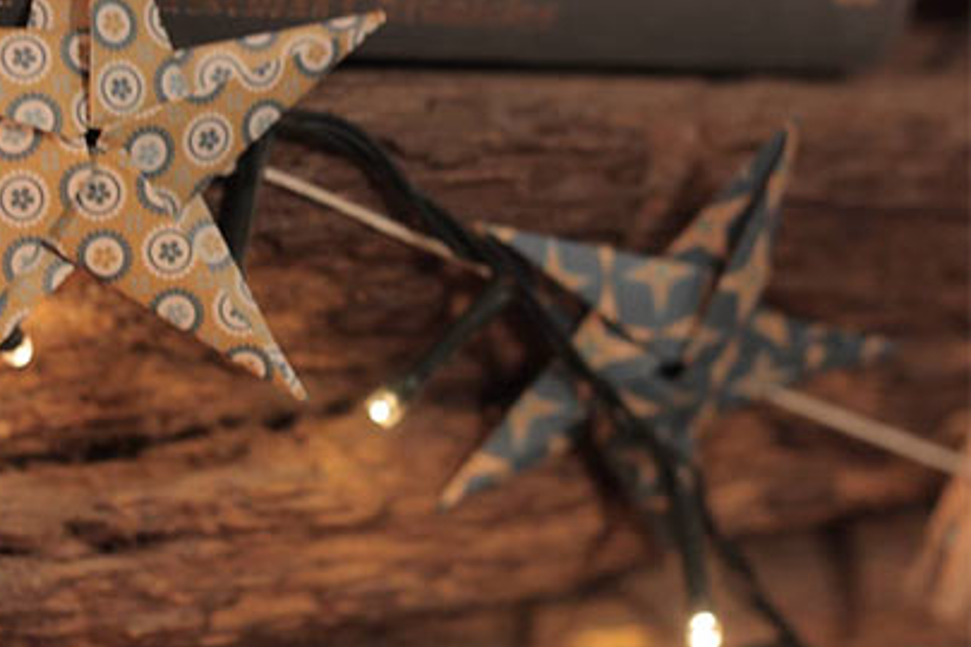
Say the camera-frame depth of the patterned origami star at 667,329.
Approx. 32.2 centimeters.
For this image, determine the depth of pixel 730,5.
Approx. 33.2 centimeters.
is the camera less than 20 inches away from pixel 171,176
Yep.
